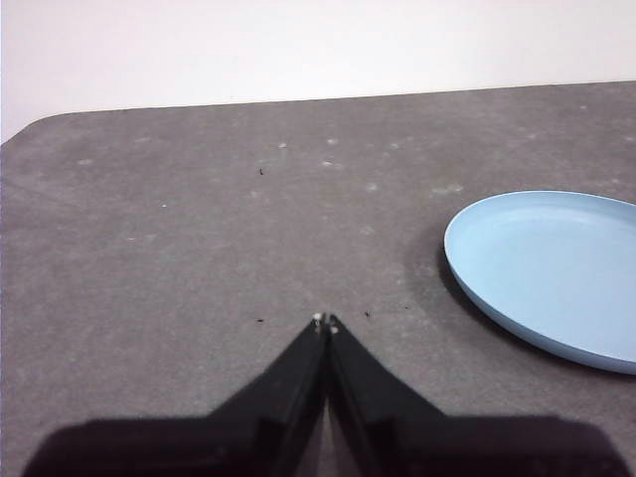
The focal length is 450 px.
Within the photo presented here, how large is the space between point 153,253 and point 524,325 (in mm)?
280

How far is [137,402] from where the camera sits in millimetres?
249

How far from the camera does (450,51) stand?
0.724 meters

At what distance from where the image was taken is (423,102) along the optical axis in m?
0.707

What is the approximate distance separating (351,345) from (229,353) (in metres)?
0.187

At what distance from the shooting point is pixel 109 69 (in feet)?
2.214

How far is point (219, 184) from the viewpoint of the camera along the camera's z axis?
478 millimetres

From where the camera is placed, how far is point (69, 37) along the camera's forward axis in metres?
0.645

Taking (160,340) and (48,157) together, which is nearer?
(160,340)

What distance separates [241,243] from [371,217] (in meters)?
0.121

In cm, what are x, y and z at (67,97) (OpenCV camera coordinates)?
(-39.2, -21.5, 68.9)

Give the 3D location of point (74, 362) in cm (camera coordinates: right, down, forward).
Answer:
(-15.2, 7.4, 27.5)

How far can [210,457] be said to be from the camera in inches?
2.05

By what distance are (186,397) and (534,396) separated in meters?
0.192

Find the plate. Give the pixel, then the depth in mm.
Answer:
(556, 273), 335 mm

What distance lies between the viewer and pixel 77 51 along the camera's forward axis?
25.84 inches

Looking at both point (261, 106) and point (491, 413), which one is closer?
point (491, 413)

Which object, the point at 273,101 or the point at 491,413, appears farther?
the point at 273,101
